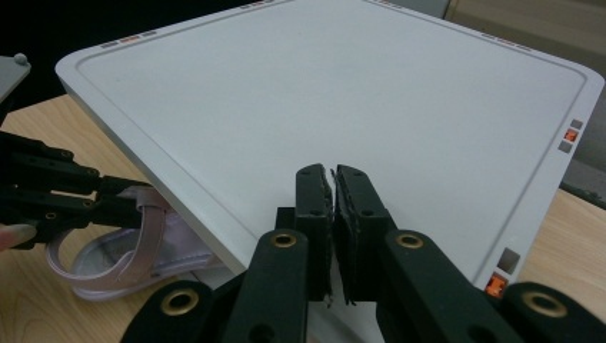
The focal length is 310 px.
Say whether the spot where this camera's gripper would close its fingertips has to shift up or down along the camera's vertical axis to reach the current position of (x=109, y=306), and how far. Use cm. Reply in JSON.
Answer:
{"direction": "down", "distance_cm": 9.9}

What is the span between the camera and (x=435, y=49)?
212 mm

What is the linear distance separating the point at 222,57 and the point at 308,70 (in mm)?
54

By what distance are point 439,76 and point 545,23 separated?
48.75 inches

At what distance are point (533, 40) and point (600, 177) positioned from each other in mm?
816

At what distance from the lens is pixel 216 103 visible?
15.7 cm

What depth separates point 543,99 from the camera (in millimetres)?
172

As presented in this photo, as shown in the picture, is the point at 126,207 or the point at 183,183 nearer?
the point at 183,183

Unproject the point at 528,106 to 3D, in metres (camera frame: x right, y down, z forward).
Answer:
(0.122, -0.036, 0.166)

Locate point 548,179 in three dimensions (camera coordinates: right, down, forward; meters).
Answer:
(0.101, 0.003, 0.126)

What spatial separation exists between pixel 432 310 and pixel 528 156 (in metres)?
0.12

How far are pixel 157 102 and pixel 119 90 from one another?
0.02m

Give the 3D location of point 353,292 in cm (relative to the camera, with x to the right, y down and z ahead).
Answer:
(1.3, 3.1, 7.9)

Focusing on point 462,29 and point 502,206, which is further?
point 462,29

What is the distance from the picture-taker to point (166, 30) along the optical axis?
21.1 cm

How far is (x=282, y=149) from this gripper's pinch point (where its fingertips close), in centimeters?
2.7

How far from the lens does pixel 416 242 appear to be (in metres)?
0.07

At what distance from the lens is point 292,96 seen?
0.17m

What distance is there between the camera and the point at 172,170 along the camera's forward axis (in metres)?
0.11

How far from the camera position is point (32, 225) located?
7.41 inches

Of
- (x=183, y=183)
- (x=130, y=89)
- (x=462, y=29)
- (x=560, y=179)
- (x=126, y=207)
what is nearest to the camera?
(x=183, y=183)

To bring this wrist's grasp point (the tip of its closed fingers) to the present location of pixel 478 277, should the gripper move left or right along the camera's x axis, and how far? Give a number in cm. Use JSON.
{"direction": "right", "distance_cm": 3.7}

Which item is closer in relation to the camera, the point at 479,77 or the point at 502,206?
the point at 502,206

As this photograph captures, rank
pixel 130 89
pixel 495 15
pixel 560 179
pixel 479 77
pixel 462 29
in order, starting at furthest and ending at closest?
1. pixel 495 15
2. pixel 462 29
3. pixel 479 77
4. pixel 130 89
5. pixel 560 179

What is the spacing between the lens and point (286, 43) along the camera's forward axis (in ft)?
0.68

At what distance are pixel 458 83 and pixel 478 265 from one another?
5.16 inches

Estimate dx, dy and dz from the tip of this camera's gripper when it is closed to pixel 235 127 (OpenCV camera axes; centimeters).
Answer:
(-4.0, -2.9, 3.2)
